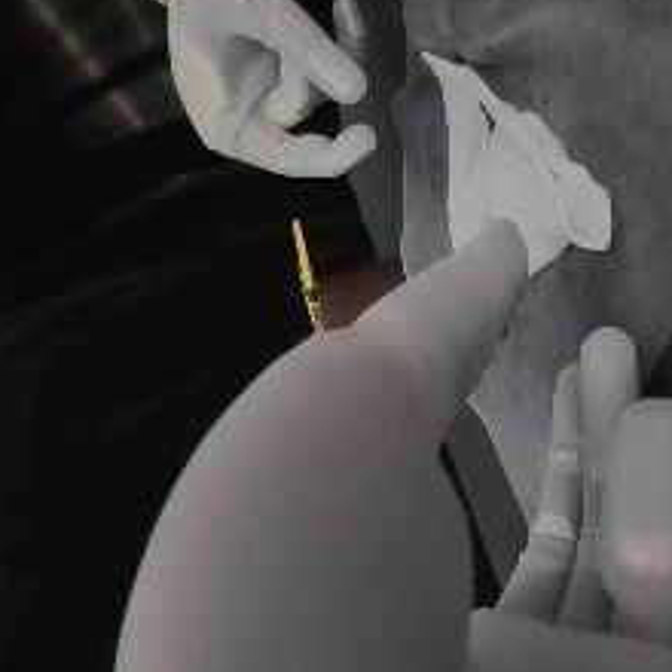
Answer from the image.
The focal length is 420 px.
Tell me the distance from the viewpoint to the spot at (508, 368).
26.8 cm

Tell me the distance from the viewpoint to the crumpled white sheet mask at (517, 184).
20.5 cm

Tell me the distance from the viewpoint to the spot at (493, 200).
23.5 cm

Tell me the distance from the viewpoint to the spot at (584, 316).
17.4 cm

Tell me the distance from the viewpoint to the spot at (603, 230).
13.8 cm

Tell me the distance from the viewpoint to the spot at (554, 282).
19.6 cm

